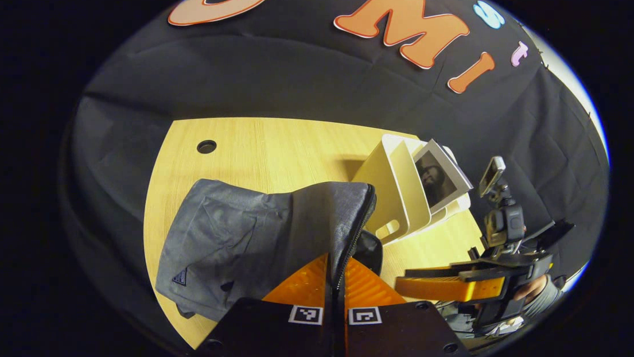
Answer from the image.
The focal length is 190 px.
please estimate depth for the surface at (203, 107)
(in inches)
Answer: Looks like 17.3 inches.
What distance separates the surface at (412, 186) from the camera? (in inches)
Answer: It's 15.6 inches away.
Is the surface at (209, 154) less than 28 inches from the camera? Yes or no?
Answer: yes
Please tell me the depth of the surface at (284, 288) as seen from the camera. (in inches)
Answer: Depth: 3.3 inches.
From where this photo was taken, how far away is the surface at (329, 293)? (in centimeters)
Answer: Roughly 8.2 centimeters.
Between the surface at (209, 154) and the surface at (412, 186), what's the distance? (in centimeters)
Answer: Best guess: 52.8 centimeters.
